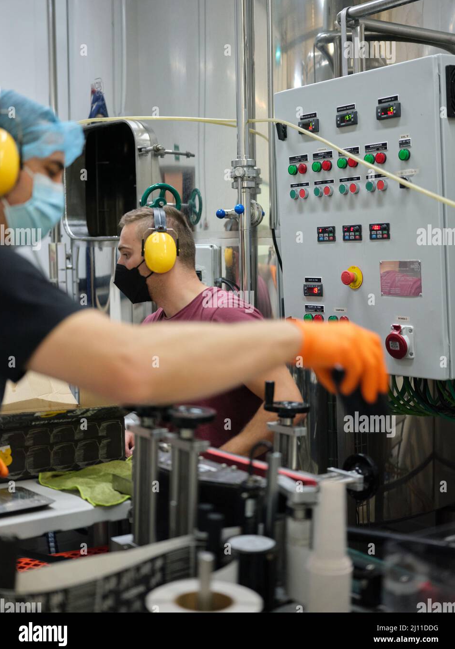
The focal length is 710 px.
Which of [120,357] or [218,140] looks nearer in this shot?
[120,357]

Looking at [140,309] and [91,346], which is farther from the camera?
[140,309]

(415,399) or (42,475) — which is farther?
(415,399)

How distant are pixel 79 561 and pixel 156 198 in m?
2.43

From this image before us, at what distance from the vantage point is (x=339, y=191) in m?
2.43

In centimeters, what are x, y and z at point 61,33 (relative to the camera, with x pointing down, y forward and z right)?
(-157, 384, -90)

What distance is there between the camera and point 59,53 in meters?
3.86

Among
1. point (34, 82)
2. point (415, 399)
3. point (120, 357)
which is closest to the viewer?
point (120, 357)

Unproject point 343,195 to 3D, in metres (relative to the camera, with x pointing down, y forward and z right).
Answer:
(-0.44, 2.42, 0.39)

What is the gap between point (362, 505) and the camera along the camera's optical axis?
276 cm

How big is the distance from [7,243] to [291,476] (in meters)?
1.74

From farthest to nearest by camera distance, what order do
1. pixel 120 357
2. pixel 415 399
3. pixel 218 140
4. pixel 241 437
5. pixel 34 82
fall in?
pixel 34 82 > pixel 218 140 > pixel 415 399 > pixel 241 437 > pixel 120 357

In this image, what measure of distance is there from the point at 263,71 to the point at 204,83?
15.3 inches

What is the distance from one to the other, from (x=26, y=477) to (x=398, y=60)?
204 centimetres

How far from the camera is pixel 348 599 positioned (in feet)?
3.13

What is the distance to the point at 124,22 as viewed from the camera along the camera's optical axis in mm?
3652

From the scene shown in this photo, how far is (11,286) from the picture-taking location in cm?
97

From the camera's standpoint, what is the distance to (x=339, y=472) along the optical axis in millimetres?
1311

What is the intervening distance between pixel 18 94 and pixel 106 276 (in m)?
2.30

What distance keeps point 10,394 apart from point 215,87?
5.72ft

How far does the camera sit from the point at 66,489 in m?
2.01

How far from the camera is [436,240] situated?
7.02 feet

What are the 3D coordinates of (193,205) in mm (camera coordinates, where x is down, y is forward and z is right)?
(-550, 3274, -157)
